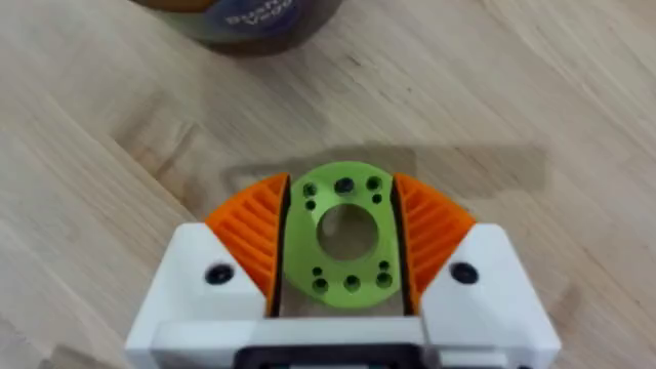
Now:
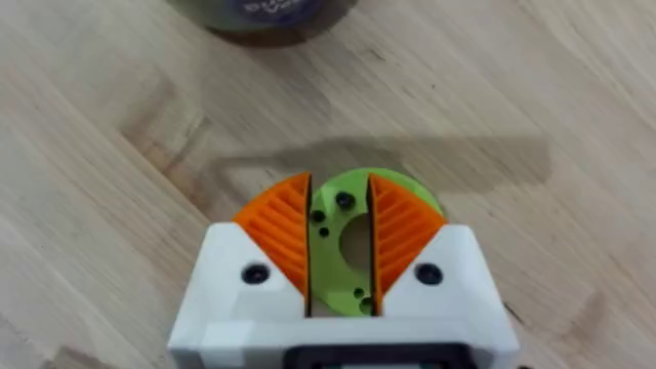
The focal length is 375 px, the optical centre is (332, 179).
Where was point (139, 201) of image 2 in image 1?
[132, 204]
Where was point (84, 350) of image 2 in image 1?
[80, 348]
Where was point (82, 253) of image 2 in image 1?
[78, 255]
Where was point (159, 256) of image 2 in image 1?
[151, 256]
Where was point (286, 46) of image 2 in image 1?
[269, 55]
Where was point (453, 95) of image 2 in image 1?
[428, 98]
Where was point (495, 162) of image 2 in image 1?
[470, 160]
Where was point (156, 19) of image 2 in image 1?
[147, 33]
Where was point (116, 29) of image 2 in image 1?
[110, 42]
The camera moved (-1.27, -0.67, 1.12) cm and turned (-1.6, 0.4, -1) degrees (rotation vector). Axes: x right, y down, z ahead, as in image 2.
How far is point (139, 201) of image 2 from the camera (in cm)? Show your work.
Same point in image 1: (132, 204)
Lens distortion: small
Corrected for the turn = (132, 204) rotated by (1.6, -0.4, 1) degrees = (129, 190)
Disparity in y = 190 − 201 = -11 px
Pixels from centre = 190 − 179 = 11 px
Depth = (focal length × move down − pixels from centre × move ahead) / disparity = (375 × (-0.67) − 11 × 1.12) / (-11) = (-251.25 − 12.32) / (-11) = -263.57 / (-11) = 24.0 cm
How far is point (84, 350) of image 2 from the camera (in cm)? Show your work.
Same point in image 1: (80, 348)
Lens distortion: small
Corrected for the turn = (80, 348) rotated by (1.6, -0.4, 1) degrees = (76, 332)
Disparity in y = 332 − 350 = -18 px
Pixels from centre = 332 − 179 = 153 px
Depth = (focal length × move down − pixels from centre × move ahead) / disparity = (375 × (-0.67) − 153 × 1.12) / (-18) = (-251.25 − 171.36) / (-18) = -422.61 / (-18) = 23.5 cm
